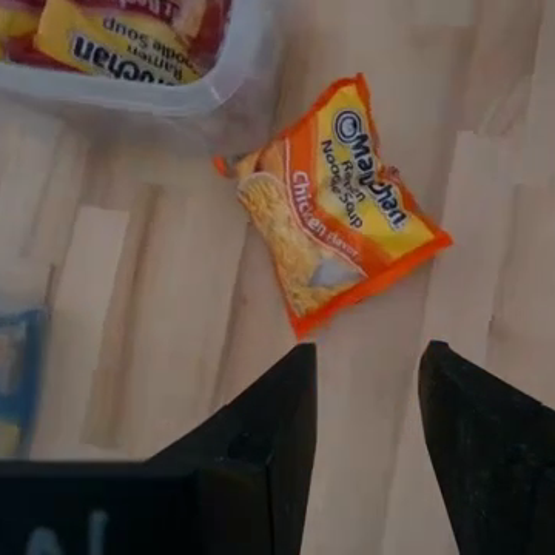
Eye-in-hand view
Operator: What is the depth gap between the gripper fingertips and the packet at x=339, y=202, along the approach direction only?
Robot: 9 in
